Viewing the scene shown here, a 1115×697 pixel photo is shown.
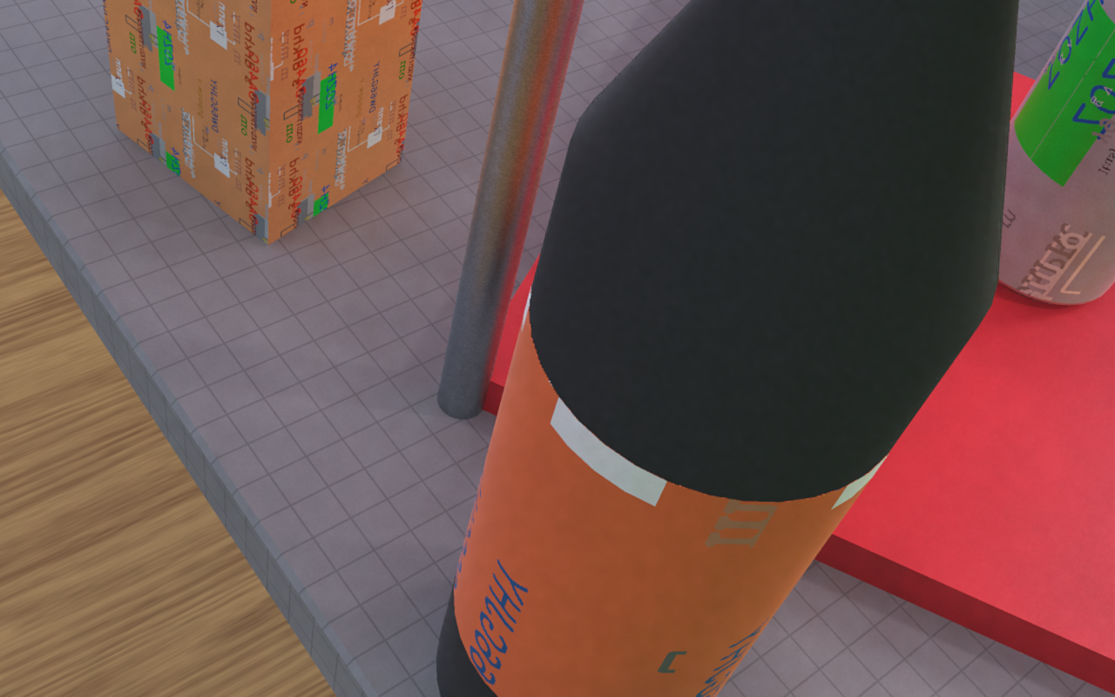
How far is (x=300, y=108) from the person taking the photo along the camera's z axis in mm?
388

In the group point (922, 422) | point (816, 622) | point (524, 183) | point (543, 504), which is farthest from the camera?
point (922, 422)

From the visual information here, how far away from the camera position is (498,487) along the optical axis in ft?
0.82

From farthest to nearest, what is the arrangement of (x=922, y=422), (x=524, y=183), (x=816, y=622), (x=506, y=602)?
(x=922, y=422) → (x=816, y=622) → (x=524, y=183) → (x=506, y=602)

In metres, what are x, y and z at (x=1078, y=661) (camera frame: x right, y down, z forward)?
(0.162, 0.097, 0.367)

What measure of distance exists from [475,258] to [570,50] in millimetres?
74

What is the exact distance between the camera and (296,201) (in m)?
0.42

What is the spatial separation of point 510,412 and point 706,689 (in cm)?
8.9

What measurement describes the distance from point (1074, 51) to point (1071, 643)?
197 millimetres

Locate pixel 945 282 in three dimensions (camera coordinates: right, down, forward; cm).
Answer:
(5.8, -1.0, 17.7)

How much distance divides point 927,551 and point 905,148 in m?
0.24

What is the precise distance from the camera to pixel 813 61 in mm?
160

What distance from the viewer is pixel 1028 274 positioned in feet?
1.47

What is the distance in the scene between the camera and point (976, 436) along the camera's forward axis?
40.8 centimetres

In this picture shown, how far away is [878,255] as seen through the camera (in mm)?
170

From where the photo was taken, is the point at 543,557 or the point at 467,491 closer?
the point at 543,557

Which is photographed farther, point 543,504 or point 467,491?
point 467,491

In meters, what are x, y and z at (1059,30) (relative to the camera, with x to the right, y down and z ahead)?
(0.267, -0.169, 0.629)

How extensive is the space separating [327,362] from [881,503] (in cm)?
18.7

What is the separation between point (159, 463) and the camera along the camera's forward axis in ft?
3.88

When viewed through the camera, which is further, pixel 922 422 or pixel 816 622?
pixel 922 422

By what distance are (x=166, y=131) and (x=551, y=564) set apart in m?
0.26

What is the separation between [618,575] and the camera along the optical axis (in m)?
0.23
